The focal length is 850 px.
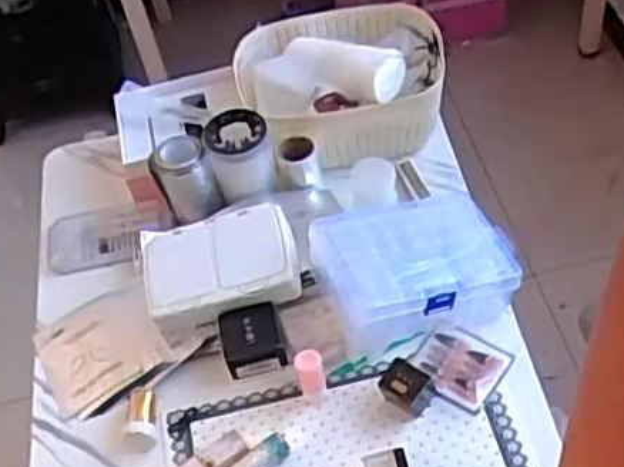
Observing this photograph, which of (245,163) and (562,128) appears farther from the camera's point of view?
(562,128)

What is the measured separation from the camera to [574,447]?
0.425 m

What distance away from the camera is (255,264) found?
0.844 m

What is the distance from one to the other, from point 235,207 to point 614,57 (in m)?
1.466

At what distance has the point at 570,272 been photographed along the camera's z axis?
67.32 inches

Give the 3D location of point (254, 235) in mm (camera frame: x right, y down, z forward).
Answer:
(-55, 3, 824)

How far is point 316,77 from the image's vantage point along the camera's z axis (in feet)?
2.877

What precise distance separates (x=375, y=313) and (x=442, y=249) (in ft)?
0.374

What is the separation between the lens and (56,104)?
90.70 inches

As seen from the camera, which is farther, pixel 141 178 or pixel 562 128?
pixel 562 128

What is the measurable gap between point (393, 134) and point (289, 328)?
0.761 ft

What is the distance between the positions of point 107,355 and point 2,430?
0.971m

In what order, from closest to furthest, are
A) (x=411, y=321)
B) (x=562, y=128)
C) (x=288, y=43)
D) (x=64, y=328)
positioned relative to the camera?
(x=411, y=321)
(x=64, y=328)
(x=288, y=43)
(x=562, y=128)

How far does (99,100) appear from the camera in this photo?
237.1cm

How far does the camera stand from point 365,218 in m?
0.760

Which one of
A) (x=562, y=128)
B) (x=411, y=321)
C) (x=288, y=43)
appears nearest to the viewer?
(x=411, y=321)

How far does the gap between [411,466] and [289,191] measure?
0.310m

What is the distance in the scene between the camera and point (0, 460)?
62.11 inches

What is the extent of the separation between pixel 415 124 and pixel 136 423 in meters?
0.404

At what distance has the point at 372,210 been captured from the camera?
794mm

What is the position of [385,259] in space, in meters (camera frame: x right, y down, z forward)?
(0.065, 0.024, 0.748)

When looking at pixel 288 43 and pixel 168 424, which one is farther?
pixel 288 43

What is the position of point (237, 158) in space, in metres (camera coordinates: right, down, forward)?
(-0.070, -0.069, 0.823)
